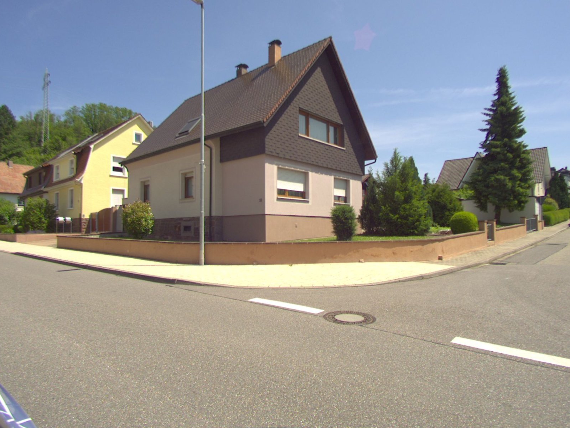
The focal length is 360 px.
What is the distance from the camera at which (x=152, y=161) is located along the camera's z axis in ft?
64.0

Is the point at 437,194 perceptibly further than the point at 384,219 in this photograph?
Yes

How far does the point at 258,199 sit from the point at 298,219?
91.5 inches

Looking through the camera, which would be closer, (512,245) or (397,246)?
(397,246)

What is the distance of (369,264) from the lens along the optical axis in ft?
35.1

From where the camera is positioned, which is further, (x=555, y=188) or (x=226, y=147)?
(x=555, y=188)

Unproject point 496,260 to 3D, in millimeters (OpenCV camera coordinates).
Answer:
(7691, 1660, 13112)

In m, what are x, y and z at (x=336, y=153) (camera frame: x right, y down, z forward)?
(2.60, -3.00, 18.26)

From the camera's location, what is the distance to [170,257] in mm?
11777

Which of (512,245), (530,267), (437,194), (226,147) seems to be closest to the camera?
(530,267)

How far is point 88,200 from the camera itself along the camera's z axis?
89.5ft

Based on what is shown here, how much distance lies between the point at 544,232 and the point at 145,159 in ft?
92.6

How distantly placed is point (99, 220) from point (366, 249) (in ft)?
73.2

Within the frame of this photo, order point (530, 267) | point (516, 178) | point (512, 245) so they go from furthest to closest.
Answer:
1. point (516, 178)
2. point (512, 245)
3. point (530, 267)

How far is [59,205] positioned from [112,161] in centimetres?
651

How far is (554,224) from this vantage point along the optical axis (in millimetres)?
31849

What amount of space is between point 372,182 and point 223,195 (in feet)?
24.9

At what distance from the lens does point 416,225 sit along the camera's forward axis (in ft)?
54.1

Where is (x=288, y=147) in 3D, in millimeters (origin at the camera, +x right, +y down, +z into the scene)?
(133, -2815, 15388)

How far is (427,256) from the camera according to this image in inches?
463

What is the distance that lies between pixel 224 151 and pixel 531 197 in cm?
2624

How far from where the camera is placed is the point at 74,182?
1048 inches

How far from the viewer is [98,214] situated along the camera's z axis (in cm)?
2620
